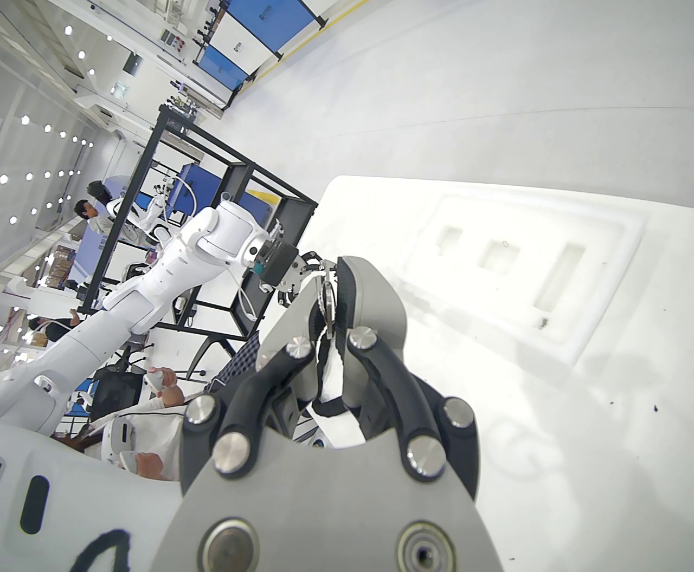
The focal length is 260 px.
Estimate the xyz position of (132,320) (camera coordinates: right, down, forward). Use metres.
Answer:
(-0.430, 0.096, 0.524)

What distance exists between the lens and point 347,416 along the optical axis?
53.1 cm

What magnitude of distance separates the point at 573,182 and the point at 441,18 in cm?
161.7

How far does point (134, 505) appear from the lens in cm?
31.0

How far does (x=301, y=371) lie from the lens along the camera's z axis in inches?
3.18

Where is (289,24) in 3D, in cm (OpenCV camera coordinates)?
(-69.2, -348.1, 341.1)

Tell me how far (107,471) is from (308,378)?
471mm

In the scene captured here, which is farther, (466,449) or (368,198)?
(368,198)

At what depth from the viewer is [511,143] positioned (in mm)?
1092

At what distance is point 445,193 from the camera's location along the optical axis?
498 millimetres

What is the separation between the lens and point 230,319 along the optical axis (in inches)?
95.04

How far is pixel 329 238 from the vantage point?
0.759 m

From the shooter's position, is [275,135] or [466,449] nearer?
[466,449]

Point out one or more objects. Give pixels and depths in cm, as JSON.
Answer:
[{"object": "key", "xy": [327, 296], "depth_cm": 11.3}]

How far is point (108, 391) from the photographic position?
2131 mm

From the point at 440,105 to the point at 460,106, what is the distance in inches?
5.57

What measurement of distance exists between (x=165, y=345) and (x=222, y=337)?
332.8 centimetres

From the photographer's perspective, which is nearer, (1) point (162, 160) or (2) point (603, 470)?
(2) point (603, 470)
